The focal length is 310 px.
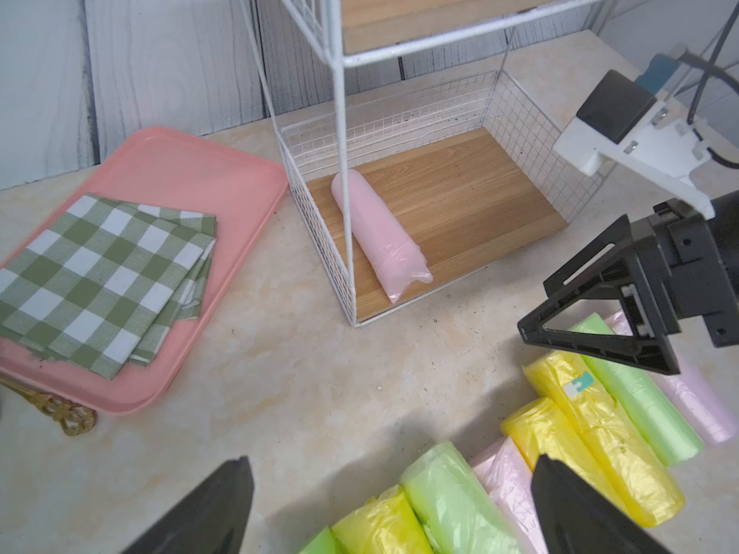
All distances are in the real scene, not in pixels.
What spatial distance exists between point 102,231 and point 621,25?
88.8 centimetres

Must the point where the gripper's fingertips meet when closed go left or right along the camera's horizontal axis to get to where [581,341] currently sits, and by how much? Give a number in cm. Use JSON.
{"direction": "right", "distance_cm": 12.5}

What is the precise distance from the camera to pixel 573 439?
0.24m

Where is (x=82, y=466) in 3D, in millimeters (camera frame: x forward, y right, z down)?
(259, -235, 146)

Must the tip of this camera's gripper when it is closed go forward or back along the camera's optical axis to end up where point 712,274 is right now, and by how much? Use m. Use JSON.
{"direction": "forward", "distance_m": 0.054}

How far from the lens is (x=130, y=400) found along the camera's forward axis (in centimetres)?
28.0

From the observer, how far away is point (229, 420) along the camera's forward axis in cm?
27.8

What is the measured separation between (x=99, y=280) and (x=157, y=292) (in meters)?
0.06

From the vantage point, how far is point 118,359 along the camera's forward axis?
285mm

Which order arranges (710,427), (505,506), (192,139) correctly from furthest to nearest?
(192,139) > (710,427) > (505,506)

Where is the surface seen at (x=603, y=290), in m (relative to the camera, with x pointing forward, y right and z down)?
(0.181, 0.142, 0.008)

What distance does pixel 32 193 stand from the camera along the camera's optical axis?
384 millimetres

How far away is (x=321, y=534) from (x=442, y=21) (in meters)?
0.29

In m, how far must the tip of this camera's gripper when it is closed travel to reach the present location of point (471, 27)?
0.16

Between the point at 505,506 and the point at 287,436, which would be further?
the point at 287,436

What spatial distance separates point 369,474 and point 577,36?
2.568 feet

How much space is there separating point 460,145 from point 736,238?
0.33 metres

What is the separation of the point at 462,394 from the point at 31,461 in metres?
0.37

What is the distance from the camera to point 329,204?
378mm

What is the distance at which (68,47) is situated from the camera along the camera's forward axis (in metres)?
0.35

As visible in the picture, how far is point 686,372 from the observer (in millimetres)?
267

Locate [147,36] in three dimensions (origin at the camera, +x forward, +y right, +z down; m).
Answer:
(0.374, -0.246, -0.250)

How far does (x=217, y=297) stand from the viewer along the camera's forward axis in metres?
0.32

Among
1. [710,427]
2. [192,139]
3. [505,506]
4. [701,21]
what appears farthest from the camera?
[701,21]

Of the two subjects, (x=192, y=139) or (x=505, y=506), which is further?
(x=192, y=139)

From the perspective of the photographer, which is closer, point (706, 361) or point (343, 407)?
point (343, 407)

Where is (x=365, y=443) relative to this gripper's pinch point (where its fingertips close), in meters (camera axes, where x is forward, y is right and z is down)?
(0.178, -0.008, 0.084)
